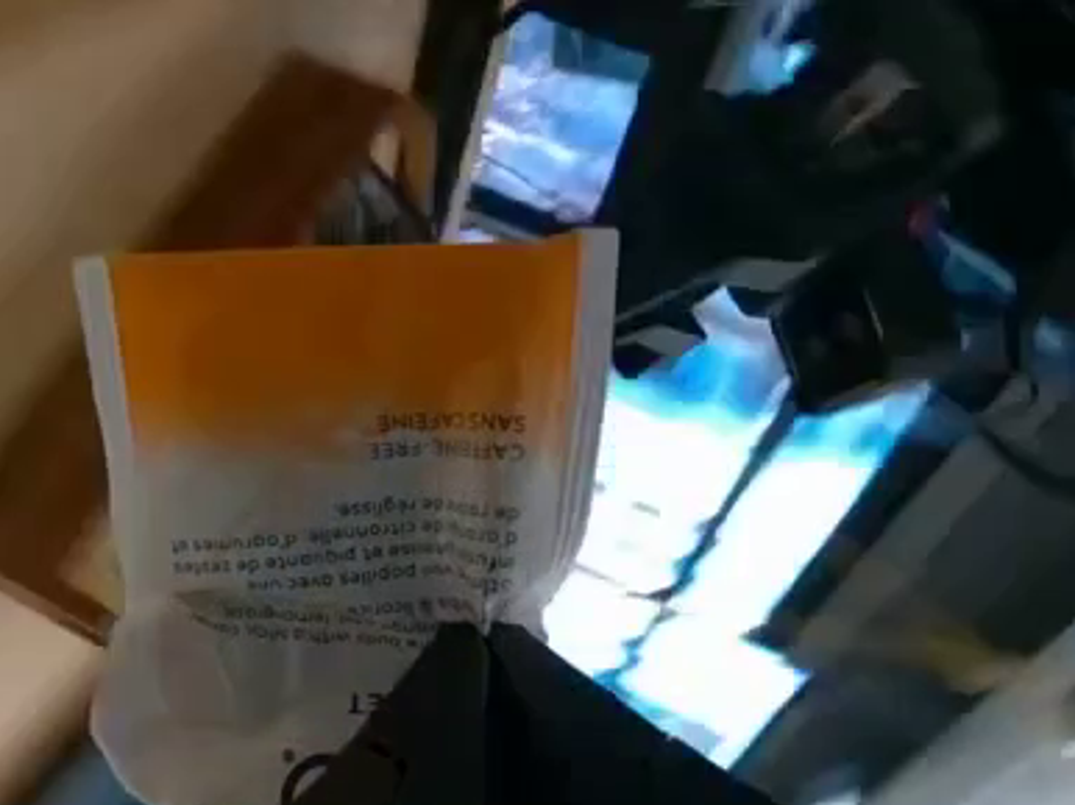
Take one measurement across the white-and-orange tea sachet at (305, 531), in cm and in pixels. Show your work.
True span ≈ 6.4 cm
Opposite edges: (112, 538), (585, 523)
Apparent span = √((585 - 112)² + (538 - 523)²) = 473 px
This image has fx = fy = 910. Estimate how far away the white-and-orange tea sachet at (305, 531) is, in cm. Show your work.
Depth = focal length · true span / apparent span = 910 · 6.4 / 473 = 12.3 cm
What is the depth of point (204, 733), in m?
0.122
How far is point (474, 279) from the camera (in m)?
0.115
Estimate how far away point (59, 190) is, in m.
0.272
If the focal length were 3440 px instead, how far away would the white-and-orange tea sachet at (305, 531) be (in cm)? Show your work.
Depth = focal length · true span / apparent span = 3440 · 6.4 / 473 = 46.5 cm
